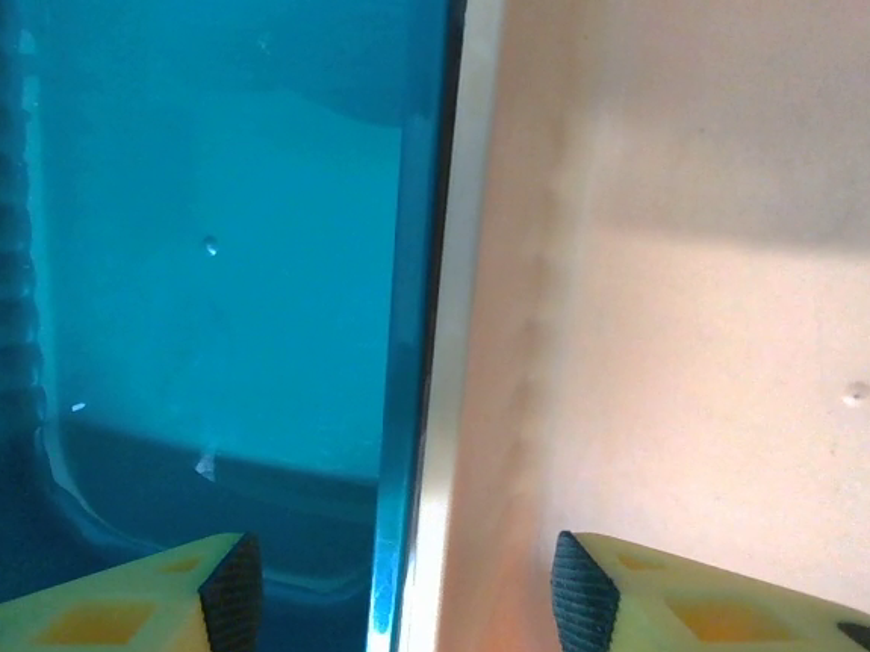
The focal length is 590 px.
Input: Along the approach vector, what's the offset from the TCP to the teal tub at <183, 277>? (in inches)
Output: 4.1
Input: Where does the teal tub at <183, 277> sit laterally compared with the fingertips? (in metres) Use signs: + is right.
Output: -0.067
